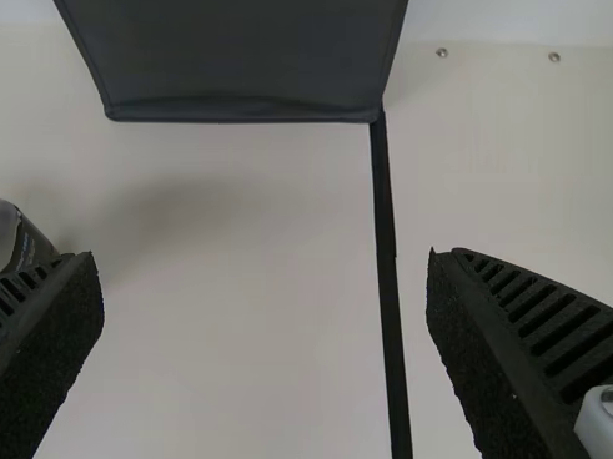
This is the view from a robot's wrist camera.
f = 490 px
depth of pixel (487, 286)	9.8 centimetres
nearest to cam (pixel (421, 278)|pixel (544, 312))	pixel (544, 312)
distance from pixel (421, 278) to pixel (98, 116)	38.0 centimetres
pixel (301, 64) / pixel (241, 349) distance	26.7 centimetres
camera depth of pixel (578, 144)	54.8 centimetres
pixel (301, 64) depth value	45.9 centimetres
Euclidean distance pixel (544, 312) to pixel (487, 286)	1.3 centimetres
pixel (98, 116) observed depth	52.7 centimetres
